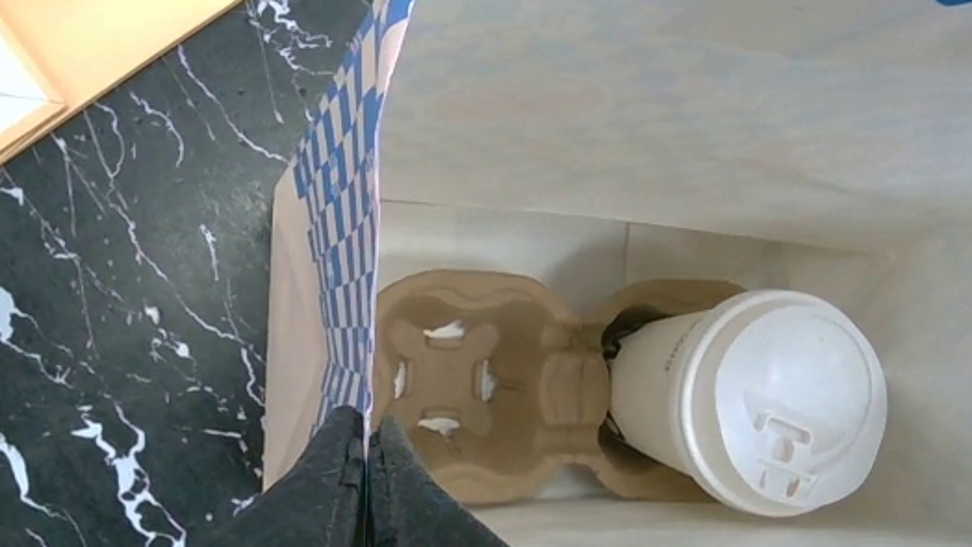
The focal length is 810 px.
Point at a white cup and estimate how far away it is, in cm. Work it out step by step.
Position in the image: (748, 390)
Edge pixels: (635, 447), (880, 369)
Apparent span = sqrt((880 - 635)**2 + (447 - 369)**2) = 257 px
Real span ~ 10.1 cm
Distance = focal length * real span / apparent span = 810 * 10.1 / 257 = 31.8 cm
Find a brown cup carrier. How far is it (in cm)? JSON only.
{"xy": [492, 368], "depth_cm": 40.9}
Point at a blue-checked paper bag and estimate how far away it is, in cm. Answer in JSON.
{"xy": [700, 102], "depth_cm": 22.1}
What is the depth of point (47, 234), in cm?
37.3
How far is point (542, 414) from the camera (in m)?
0.376
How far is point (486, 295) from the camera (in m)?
0.378
